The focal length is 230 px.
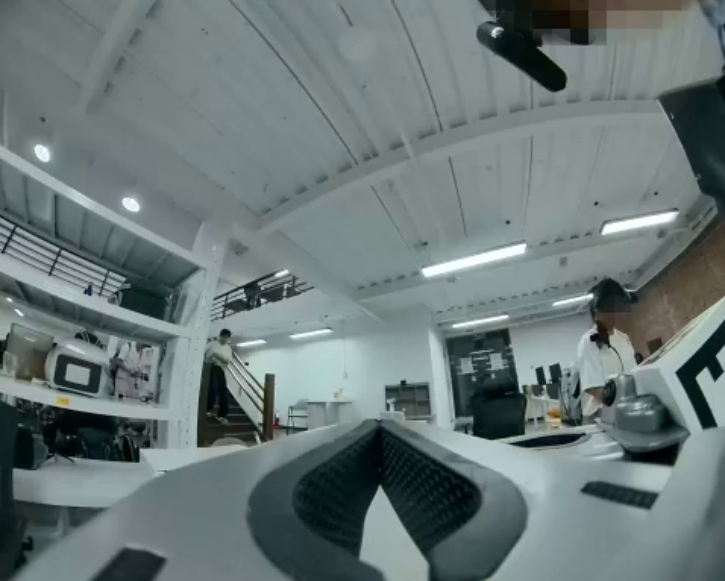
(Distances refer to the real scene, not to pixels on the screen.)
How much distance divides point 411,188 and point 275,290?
4.072 meters

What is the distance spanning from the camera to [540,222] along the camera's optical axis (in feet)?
7.505

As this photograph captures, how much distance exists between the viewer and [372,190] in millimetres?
2062

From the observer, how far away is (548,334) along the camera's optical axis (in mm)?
4398

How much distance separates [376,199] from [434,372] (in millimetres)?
3299

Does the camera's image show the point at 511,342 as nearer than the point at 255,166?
No

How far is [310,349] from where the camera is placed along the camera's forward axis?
4.939 m

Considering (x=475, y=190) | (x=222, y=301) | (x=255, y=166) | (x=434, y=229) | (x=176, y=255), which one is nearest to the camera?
(x=176, y=255)

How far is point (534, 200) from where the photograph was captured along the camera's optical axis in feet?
6.617

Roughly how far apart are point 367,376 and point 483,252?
3.158 metres

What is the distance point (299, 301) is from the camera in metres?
4.263

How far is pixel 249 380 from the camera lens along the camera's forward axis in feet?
14.501

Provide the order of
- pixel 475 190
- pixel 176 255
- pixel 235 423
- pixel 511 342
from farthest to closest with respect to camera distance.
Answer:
pixel 511 342, pixel 235 423, pixel 475 190, pixel 176 255

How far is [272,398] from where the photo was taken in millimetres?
3876

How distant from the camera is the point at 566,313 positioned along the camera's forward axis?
428.1cm

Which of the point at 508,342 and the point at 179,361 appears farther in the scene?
the point at 508,342

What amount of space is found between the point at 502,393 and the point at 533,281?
262.1cm

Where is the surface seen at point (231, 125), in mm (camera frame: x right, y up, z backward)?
(-974, 1238, -1400)

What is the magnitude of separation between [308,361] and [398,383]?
6.667 feet

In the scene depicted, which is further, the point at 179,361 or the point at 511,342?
the point at 511,342

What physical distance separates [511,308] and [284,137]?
4862 mm

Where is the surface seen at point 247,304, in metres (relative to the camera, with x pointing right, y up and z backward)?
(-2.841, -0.305, -5.383)

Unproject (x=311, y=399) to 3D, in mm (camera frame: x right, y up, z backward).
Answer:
(-1099, -2299, -4477)
